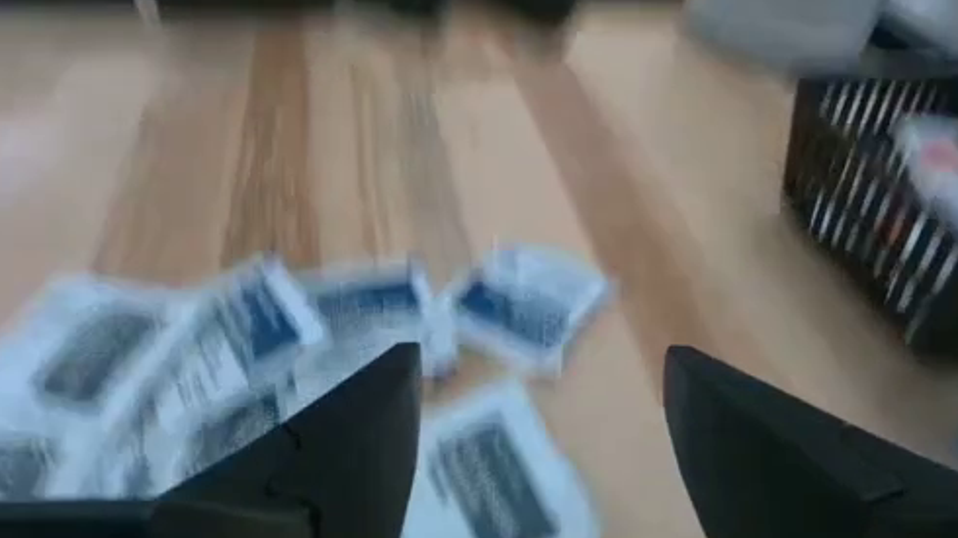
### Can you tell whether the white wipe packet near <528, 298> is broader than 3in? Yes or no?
no

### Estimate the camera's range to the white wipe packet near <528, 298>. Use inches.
8.4in

